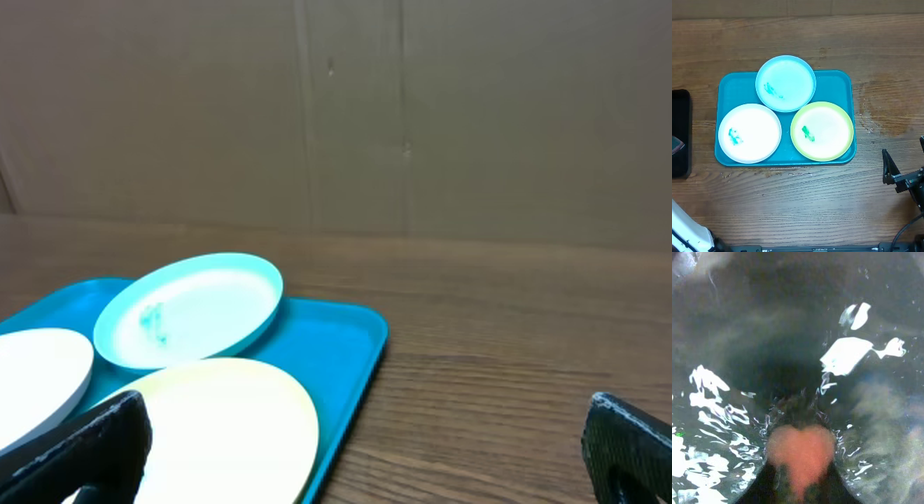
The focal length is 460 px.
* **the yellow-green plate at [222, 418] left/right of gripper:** left
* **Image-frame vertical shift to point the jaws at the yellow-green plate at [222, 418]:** down
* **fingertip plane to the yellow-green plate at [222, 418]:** 19 centimeters
